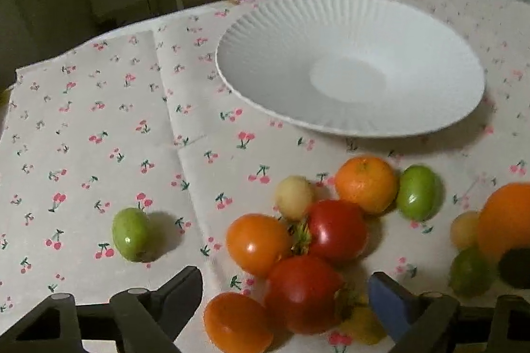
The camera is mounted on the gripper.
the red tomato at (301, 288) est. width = 33 millimeters.
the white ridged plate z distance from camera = 297 millimeters.
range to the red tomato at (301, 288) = 156 millimeters.
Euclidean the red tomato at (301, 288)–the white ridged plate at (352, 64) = 218 millimeters.
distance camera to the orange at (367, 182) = 197 millimeters.
